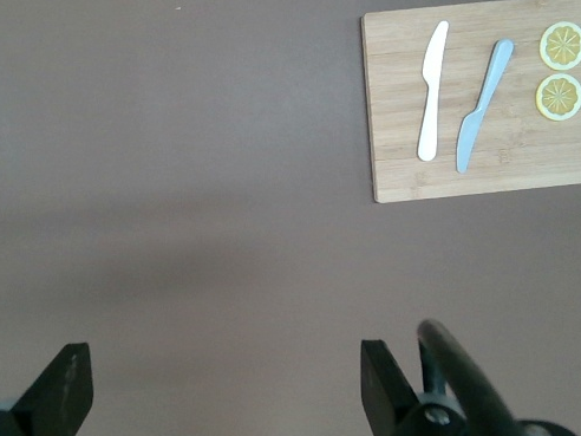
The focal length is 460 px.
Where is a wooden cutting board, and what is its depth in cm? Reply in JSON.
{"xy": [524, 150], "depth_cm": 58.6}
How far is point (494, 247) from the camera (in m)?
0.606
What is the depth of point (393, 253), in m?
0.606
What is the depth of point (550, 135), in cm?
58.4
